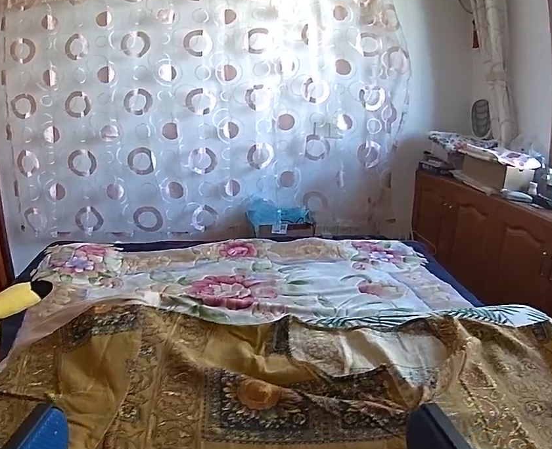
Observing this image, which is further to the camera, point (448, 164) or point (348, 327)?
point (448, 164)

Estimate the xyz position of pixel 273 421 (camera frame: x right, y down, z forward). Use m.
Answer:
(0.000, 0.151, 0.289)

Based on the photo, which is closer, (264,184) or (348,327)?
(348,327)

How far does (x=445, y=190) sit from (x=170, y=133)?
1458mm

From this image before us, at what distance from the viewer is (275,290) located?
1182mm

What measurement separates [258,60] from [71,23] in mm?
986

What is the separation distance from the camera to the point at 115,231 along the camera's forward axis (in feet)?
6.644

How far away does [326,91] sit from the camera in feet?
6.874

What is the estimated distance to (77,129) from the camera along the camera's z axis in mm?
1858

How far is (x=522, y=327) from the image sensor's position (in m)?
0.449

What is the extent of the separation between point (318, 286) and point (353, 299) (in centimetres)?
12.2

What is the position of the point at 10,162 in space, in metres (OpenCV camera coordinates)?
(-1.363, -0.384, 1.797)

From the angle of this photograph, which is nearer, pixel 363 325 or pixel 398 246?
pixel 363 325

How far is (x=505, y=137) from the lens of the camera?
77.62 inches

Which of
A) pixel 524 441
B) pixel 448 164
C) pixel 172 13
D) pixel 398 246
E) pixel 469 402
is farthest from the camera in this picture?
pixel 448 164

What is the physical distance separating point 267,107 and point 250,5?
56.9 centimetres

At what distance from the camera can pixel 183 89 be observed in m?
1.942

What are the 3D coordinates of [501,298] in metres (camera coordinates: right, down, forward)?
(1.019, 0.284, 1.605)

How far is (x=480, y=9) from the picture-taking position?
6.231ft

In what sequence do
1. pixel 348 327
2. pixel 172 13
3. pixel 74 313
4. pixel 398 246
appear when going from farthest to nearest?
pixel 172 13 > pixel 398 246 > pixel 348 327 > pixel 74 313

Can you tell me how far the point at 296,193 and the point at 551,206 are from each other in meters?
1.319

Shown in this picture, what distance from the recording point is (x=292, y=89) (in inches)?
81.19

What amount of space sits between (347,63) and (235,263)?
135.1 cm
